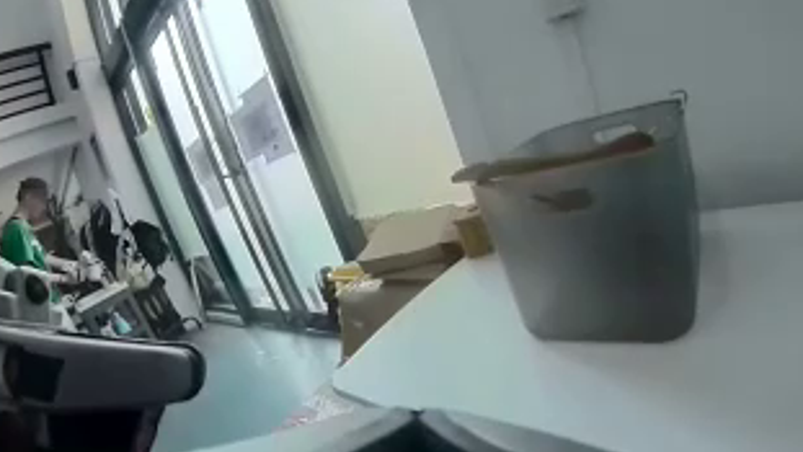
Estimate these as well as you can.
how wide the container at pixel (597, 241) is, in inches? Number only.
9.1
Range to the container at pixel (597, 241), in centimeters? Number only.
40.2
